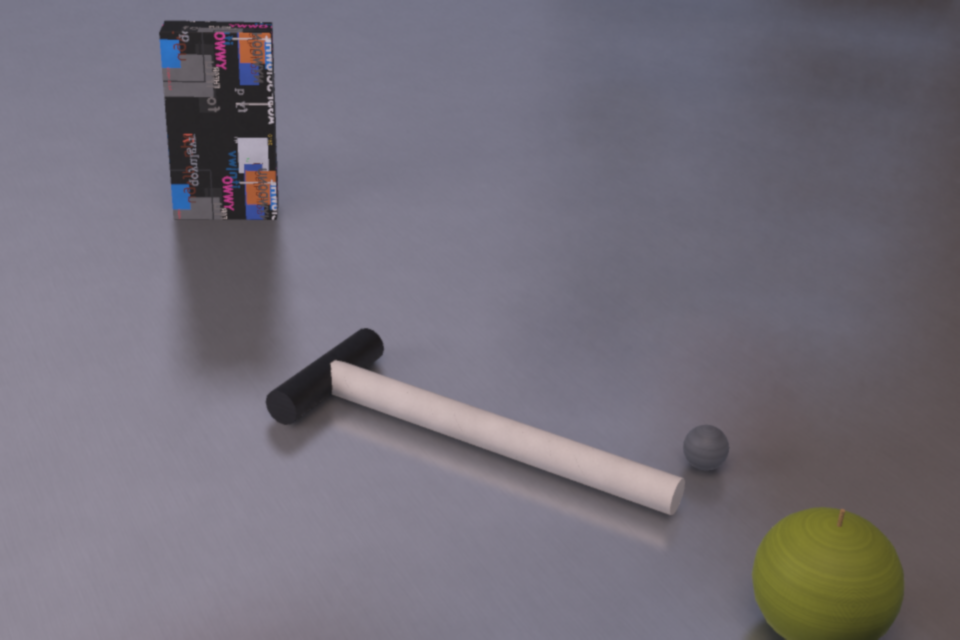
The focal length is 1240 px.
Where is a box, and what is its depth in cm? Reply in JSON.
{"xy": [220, 119], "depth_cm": 112.8}
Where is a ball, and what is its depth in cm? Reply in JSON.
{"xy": [706, 447], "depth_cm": 82.6}
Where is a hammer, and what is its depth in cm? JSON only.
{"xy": [466, 423], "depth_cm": 84.6}
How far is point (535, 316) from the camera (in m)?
1.031
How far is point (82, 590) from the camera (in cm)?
71.0
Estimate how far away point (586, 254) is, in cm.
114.4
